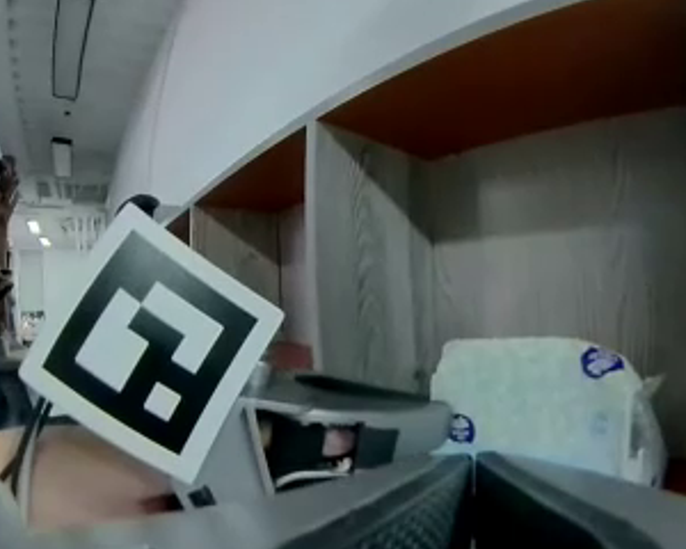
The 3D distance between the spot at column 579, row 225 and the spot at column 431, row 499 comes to 22.5 cm.
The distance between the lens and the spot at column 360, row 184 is 27.3 cm.
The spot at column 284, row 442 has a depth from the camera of 13.9 cm.
